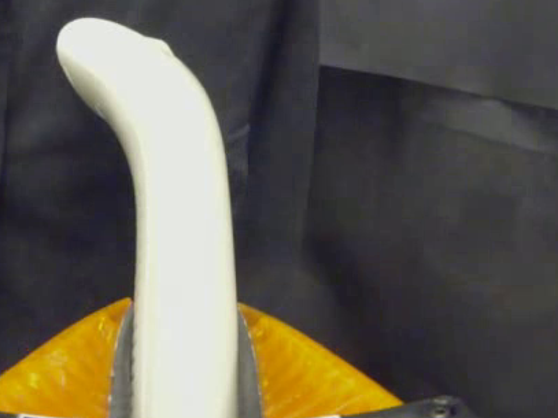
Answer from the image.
(1) Please tell me whether the surface at [215, 70] or the surface at [11, 199] is farther from the camera.
Solution: The surface at [215, 70].
(2) Estimate the camera's range to the surface at [401, 87].
Solution: Approximately 19.9 inches.
(3) Could you tell me how far apart the surface at [401, 87] and the surface at [51, 293] really are?
Solution: Approximately 17.7 inches.
(4) Measure the straight-line distance from the surface at [30, 293] to the surface at [11, 199].
Solution: Approximately 3.0 inches.
(5) how far apart the surface at [215, 70] and the surface at [215, 48]
Solution: Approximately 0.6 inches.
(6) From this vantage point, how far off is the surface at [30, 293]?
Solution: Approximately 9.8 inches.
